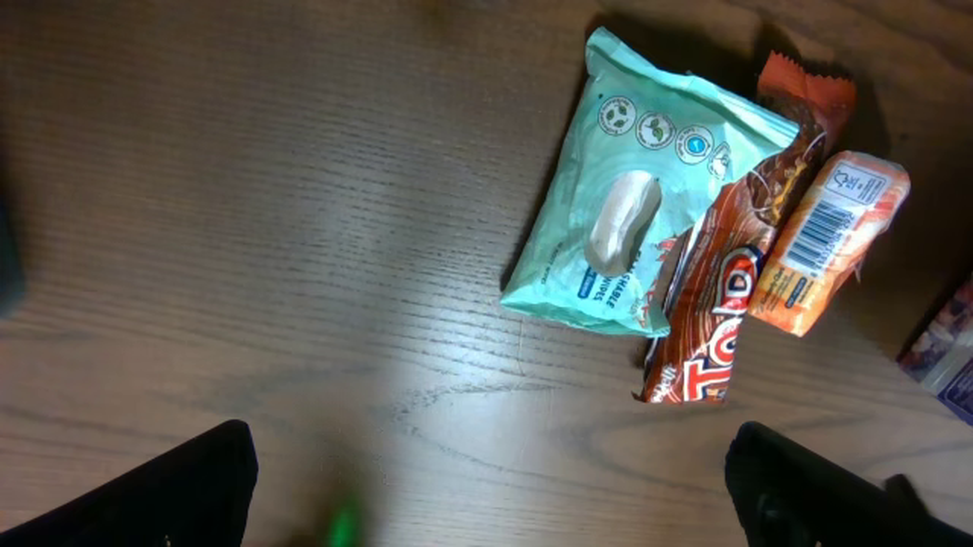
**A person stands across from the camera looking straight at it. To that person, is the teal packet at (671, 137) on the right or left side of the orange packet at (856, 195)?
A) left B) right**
B) right

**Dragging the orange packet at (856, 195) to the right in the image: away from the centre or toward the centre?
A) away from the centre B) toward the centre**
A) away from the centre

